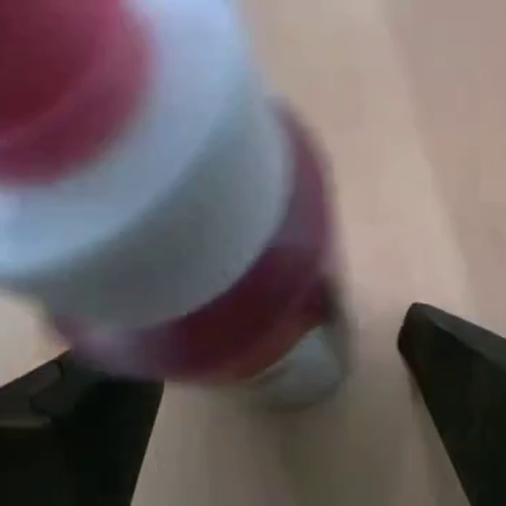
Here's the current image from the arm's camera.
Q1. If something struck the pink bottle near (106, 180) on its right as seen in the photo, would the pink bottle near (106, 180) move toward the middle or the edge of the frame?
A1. The edge

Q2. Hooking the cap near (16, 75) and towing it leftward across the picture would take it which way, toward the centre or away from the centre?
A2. Away from the centre

